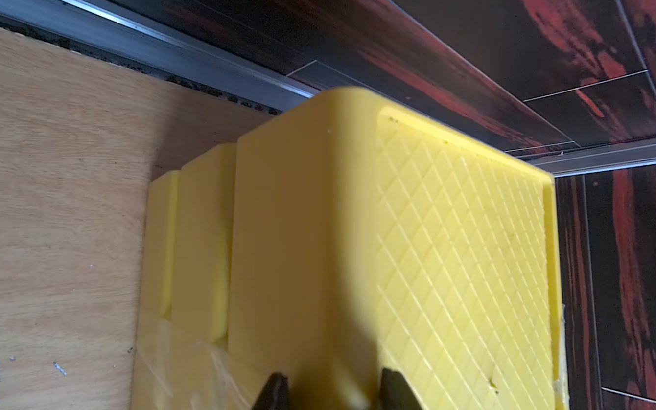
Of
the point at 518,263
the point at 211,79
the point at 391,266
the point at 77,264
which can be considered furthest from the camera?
the point at 211,79

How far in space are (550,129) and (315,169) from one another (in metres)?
0.507

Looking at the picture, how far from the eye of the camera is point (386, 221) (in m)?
0.110

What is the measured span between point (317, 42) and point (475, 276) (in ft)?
0.759

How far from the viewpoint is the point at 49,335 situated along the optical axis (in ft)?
0.704

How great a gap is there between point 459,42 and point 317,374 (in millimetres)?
276

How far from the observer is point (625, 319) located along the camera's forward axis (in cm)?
52.5

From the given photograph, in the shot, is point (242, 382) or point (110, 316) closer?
point (242, 382)

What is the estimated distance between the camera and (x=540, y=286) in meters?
0.186

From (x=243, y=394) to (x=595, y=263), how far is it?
2.143ft

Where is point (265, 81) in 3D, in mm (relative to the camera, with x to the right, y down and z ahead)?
(-65, -120, 342)

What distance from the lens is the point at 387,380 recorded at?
0.083 metres

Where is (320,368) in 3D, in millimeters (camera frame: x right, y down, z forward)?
(-2, 39, 85)

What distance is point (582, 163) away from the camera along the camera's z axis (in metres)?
0.560

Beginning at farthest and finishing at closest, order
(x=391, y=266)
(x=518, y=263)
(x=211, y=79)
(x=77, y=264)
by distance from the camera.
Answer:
(x=211, y=79), (x=77, y=264), (x=518, y=263), (x=391, y=266)

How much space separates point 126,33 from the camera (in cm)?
25.8

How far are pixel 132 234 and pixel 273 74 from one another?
201 mm

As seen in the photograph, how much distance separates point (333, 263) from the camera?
90mm

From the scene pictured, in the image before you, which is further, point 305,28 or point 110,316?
point 305,28

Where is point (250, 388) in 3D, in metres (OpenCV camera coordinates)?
(-0.026, 0.059, 0.113)

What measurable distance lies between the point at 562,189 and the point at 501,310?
1.862 feet

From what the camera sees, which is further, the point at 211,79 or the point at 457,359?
the point at 211,79

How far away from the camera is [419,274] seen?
0.118m
